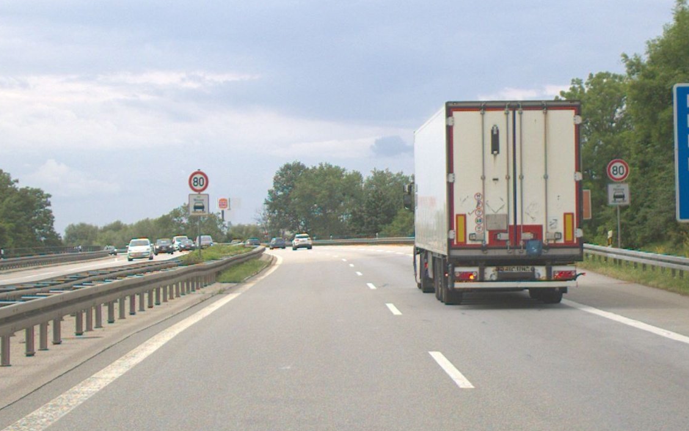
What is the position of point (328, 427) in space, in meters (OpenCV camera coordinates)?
(-0.12, 1.64, 16.35)

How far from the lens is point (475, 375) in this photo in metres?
22.2

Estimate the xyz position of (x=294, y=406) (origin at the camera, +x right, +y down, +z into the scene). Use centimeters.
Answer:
(-43, 164, 1798)

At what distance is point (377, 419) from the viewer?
16.9m

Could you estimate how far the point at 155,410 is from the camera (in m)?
17.7

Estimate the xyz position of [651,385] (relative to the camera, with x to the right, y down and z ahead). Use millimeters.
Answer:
(3042, 1670, 20753)

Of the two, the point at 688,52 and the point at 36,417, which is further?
the point at 688,52

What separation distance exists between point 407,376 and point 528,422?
5011 millimetres

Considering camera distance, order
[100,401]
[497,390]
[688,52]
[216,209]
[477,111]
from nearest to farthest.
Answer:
1. [100,401]
2. [497,390]
3. [477,111]
4. [216,209]
5. [688,52]

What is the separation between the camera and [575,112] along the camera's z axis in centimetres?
3891

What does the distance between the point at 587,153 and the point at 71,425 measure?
23.7 meters

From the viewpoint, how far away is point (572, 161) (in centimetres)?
3889

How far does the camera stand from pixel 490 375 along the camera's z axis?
22.1 meters

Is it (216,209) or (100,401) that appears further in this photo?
(216,209)

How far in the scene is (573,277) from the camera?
128ft

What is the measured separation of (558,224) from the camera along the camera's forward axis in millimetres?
38860

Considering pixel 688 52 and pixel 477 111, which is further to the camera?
pixel 688 52

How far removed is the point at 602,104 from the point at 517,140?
1.72m

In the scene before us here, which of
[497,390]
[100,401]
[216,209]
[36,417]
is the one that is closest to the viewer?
[36,417]

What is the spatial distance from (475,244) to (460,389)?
726 inches

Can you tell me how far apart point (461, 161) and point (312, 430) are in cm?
2349

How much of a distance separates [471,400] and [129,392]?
320cm

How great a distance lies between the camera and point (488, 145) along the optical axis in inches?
1531
